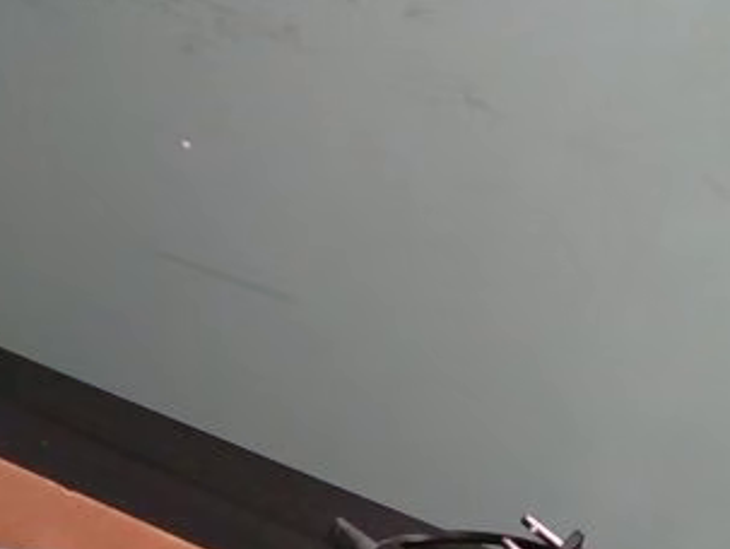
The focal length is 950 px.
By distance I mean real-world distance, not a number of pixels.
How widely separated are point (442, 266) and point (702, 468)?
233 mm

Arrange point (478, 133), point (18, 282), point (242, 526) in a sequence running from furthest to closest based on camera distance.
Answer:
point (18, 282) → point (478, 133) → point (242, 526)

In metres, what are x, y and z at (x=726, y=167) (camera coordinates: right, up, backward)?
(0.229, 0.069, -0.648)

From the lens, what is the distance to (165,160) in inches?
27.72

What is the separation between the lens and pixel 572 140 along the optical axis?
65.7cm

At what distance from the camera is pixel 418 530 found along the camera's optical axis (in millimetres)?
411

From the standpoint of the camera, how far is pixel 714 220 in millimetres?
658

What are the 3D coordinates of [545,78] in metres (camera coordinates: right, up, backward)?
(0.117, 0.129, -0.648)

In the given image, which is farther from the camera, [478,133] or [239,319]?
[239,319]

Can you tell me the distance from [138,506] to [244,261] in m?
0.37

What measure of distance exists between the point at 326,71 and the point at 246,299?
0.18 meters

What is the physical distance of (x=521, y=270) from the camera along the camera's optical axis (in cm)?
68.7

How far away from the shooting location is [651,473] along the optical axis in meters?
0.72

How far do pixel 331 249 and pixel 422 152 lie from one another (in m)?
0.10

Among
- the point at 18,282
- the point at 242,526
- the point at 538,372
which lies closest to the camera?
the point at 242,526

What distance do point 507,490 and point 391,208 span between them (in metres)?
0.23

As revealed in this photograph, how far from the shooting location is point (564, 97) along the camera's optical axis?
2.133 ft

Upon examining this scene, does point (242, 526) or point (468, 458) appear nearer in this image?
point (242, 526)

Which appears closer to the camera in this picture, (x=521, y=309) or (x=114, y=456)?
(x=114, y=456)

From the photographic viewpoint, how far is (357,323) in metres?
0.72

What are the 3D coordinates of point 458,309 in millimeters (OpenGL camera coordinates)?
(66, -25, -702)

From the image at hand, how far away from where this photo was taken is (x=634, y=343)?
2.263ft

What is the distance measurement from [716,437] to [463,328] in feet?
0.62
